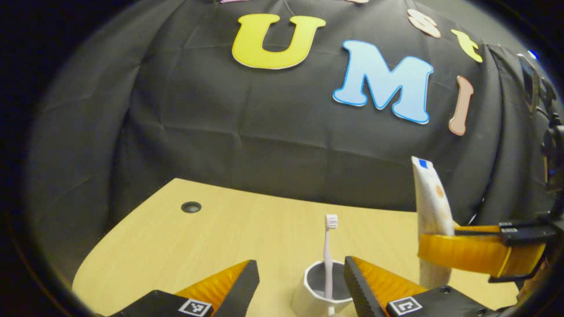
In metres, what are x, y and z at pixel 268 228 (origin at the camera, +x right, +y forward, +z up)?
(-0.035, 0.422, -0.193)

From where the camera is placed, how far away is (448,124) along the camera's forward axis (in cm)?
52.8

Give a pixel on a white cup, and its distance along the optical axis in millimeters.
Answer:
(313, 303), 161 millimeters

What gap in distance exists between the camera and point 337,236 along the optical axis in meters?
0.417

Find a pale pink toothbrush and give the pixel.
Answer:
(328,266)

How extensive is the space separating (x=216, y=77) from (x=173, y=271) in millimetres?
626

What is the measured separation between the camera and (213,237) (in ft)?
1.154

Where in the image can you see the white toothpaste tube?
(430, 202)

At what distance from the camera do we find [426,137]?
56.0 cm

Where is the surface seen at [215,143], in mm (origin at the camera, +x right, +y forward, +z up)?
(-230, 612, 64)

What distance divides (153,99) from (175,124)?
0.171 meters

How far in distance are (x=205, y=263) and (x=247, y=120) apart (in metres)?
0.477

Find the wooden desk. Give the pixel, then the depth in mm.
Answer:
[204, 242], 328 mm

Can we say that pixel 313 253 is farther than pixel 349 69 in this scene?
No

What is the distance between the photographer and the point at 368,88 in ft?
1.751

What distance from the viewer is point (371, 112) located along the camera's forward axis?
21.82 inches

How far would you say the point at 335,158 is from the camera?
60.0 cm

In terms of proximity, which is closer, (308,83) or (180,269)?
(180,269)

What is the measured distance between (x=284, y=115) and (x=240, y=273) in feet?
1.753

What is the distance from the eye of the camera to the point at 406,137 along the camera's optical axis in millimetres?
565
